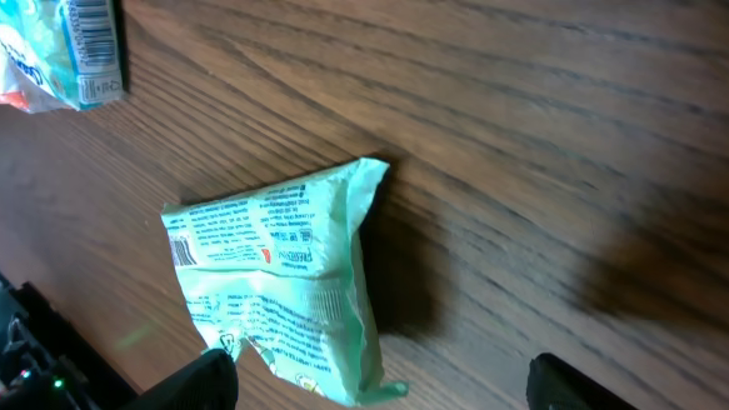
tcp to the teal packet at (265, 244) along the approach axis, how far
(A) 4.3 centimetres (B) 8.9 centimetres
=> (A)
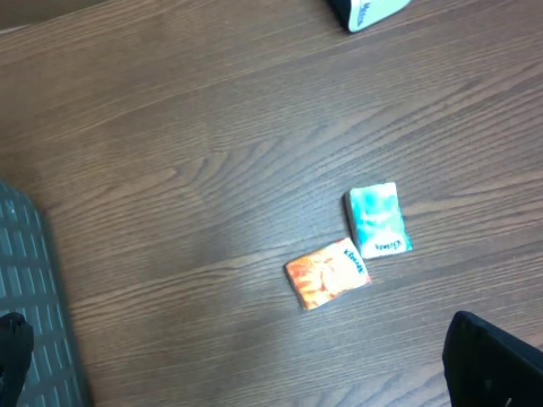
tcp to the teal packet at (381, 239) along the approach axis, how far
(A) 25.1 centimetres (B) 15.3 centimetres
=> (A)
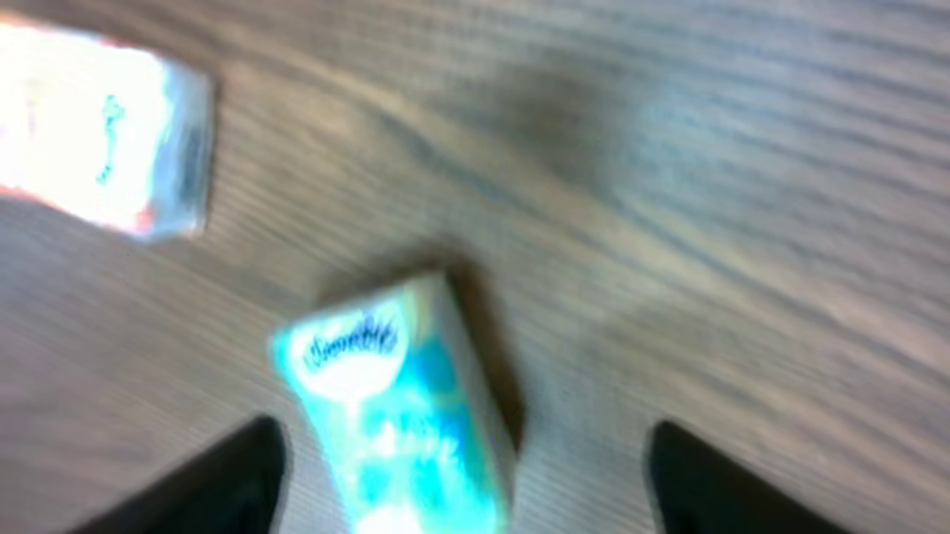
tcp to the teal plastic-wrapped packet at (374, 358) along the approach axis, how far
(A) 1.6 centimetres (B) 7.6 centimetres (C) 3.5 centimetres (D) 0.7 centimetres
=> (C)
